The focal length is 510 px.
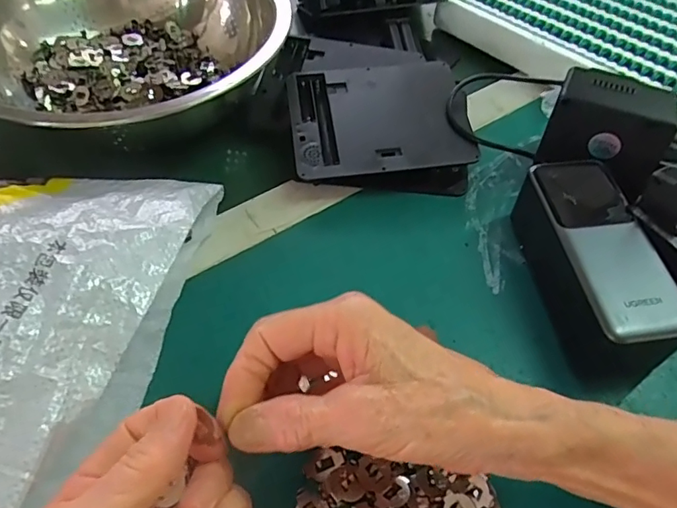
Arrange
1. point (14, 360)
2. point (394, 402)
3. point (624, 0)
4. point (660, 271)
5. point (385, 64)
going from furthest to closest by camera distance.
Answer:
point (624, 0)
point (385, 64)
point (660, 271)
point (14, 360)
point (394, 402)

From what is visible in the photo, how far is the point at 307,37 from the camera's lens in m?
0.469

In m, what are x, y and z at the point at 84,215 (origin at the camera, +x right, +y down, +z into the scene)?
(-0.136, -0.020, 0.283)

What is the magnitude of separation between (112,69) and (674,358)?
48.1 centimetres

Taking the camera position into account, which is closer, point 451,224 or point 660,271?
point 660,271

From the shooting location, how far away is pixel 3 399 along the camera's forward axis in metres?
0.222

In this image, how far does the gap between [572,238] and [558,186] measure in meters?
0.040

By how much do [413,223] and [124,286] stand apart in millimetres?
195

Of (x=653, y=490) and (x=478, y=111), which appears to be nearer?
(x=653, y=490)

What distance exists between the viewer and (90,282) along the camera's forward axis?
0.257 m

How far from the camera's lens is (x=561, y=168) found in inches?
12.92

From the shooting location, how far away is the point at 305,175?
0.363m

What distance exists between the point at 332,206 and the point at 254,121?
0.369 feet

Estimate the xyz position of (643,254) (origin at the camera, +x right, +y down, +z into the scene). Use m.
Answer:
(0.176, 0.001, 0.288)

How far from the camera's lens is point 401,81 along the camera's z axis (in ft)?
1.368

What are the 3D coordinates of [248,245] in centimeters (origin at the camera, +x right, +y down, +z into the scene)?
(-6.1, -0.6, 35.3)

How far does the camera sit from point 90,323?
25.1 centimetres

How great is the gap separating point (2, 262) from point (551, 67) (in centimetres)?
43.3

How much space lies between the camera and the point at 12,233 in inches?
10.15

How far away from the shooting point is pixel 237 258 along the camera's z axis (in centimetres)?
34.5

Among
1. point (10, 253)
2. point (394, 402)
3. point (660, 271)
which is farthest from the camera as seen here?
point (660, 271)

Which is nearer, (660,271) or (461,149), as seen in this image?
(660,271)

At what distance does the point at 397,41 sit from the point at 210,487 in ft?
1.350
